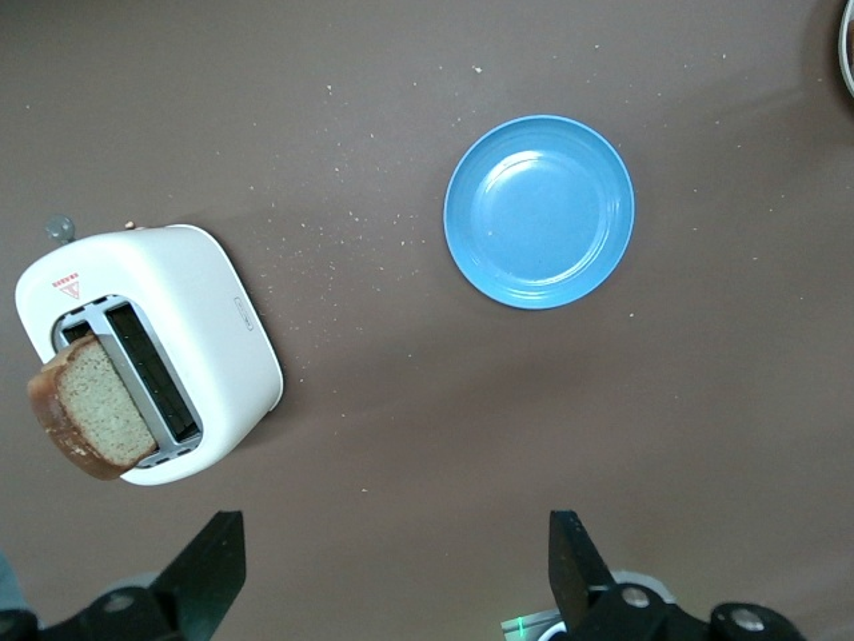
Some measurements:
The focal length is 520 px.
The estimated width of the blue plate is 196 mm.
